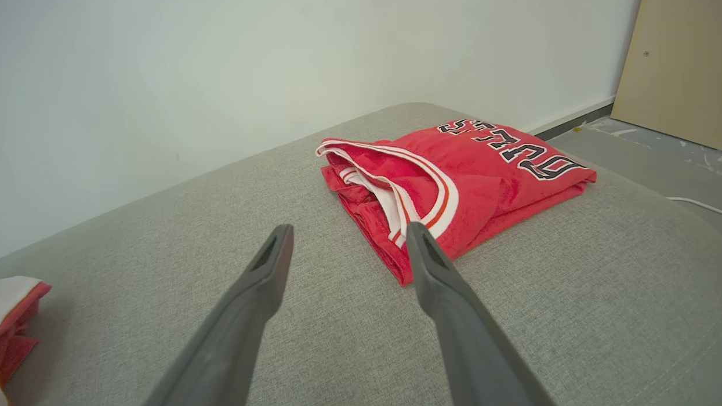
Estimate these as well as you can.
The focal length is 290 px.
[INFO] range the spot at (475, 355) to the spot at (496, 170) (cm): 22
[INFO] the spot at (496, 170) depth estimate (cm): 25
[INFO] depth reading for the spot at (548, 345) (cm): 16
[INFO] farther one between the spot at (475, 355) and the spot at (665, 328): spot at (665, 328)
[INFO] the spot at (356, 163) distance from lens (cm): 28
[INFO] camera range to the spot at (115, 302) (cm): 23
[INFO] the spot at (129, 291) range from camera (cm): 24
